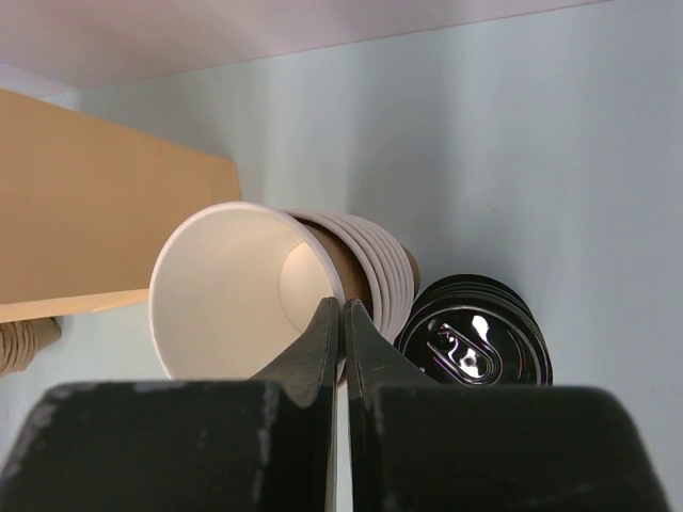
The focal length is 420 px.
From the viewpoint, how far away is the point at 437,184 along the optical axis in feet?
1.071

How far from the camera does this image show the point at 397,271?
0.741 ft

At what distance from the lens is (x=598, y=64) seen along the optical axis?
287 millimetres

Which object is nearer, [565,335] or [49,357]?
[565,335]

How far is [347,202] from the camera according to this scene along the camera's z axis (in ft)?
1.158

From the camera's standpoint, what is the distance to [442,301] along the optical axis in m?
0.246

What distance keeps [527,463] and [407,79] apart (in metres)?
0.344

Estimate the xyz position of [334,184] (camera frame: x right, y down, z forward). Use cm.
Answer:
(-1.0, -6.4, 35.7)

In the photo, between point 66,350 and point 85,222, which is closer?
point 85,222

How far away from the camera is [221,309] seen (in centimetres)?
19.4

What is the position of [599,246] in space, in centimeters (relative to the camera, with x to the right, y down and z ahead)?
(17.6, -0.8, 28.8)

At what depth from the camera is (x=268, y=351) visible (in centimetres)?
20.1

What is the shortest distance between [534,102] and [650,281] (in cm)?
14.7

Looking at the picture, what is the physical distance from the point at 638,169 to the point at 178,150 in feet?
1.073

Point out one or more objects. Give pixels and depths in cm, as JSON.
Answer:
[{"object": "top black lid", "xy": [475, 350], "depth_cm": 24.6}]

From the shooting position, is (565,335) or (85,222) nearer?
(85,222)

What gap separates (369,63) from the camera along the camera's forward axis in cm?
34.4

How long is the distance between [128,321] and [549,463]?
484 mm
